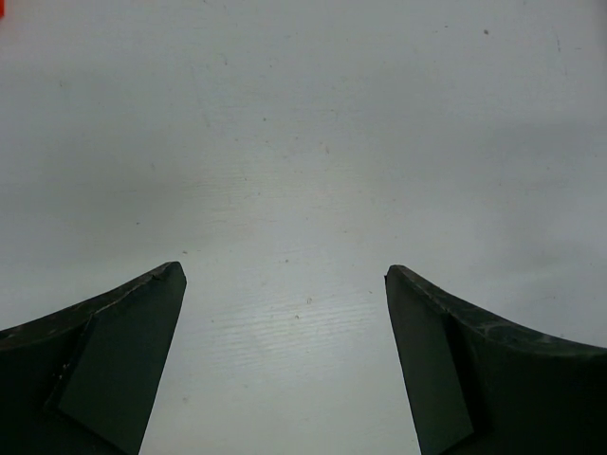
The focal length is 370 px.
What depth would a depth sensor at the camera report for point <151, 302>? -> 4.7 inches
Please tell me the depth of point <329, 243> as seen from the camera. -> 14.7 inches
Is point <174, 386> nearer the camera than point <376, 154>, or is it the reverse? -> point <174, 386>
Camera-to-point <214, 210> range? -> 13.5 inches
Estimate the real-world distance between point <174, 386> and point <329, 243>. -> 7.7 inches
depth of point <334, 160> -> 14.8 inches
